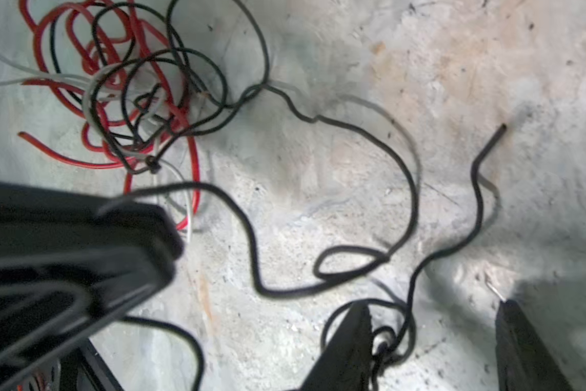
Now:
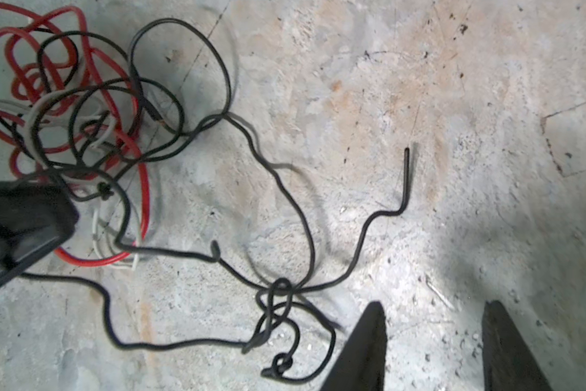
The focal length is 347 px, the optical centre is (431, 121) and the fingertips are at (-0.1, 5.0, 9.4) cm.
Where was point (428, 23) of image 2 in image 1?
out of view
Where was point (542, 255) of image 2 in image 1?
out of view
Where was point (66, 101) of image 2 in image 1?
[122, 75]
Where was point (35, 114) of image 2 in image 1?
[91, 89]
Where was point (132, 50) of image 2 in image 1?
[169, 16]
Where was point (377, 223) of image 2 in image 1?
[427, 208]
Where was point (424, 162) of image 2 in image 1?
[482, 138]
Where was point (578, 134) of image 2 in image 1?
out of view
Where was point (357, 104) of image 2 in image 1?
[402, 68]
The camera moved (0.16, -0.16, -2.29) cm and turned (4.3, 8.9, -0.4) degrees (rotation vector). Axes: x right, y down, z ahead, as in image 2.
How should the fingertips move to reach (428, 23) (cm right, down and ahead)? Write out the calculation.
In image 1: out of view, so can't triangulate
Estimated depth: about 12.5 cm
Right of the camera: about -0.1 cm
Down from the camera: about -3.3 cm
Offset = (right, down, depth) - fingertips = (-0.1, -3.3, 12.5) - (-0.1, 5.0, 9.4) = (0.0, -8.3, 3.1) cm
Between the fingers? no
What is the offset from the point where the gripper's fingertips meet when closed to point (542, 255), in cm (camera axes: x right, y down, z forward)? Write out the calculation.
In image 1: out of view, so can't triangulate
Estimated depth: about 10.8 cm
Right of the camera: about 3.4 cm
Down from the camera: about 3.9 cm
Offset = (right, down, depth) - fingertips = (3.4, 3.9, 10.8) - (-0.1, 5.0, 9.4) = (3.5, -1.1, 1.4) cm
Between the fingers? no
